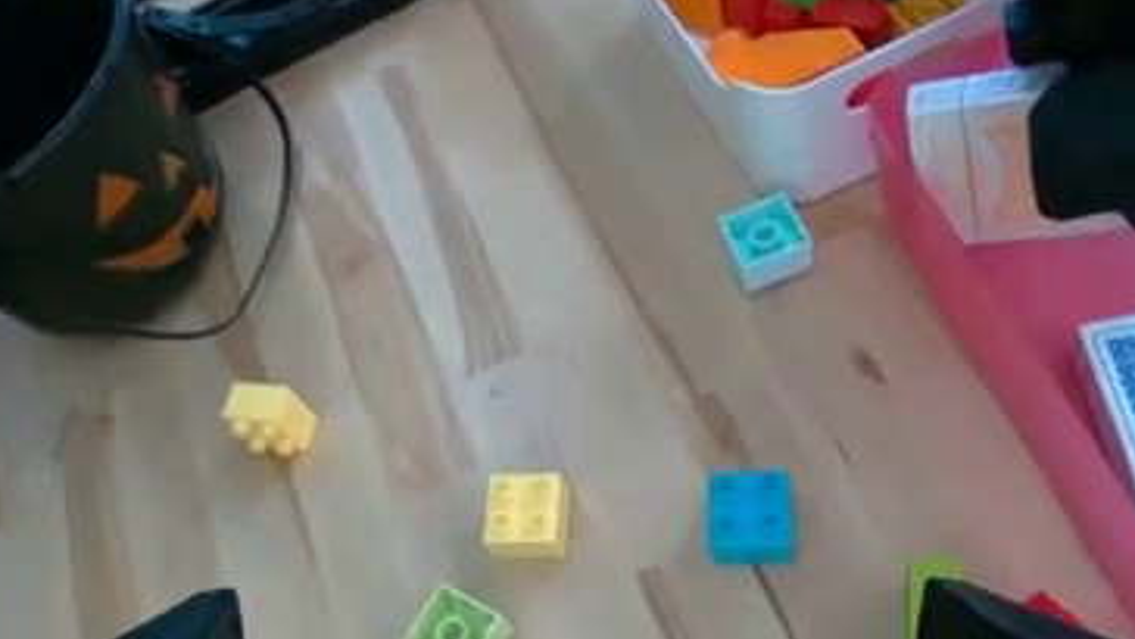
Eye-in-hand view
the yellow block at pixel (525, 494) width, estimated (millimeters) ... 34
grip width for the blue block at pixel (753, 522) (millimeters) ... 32
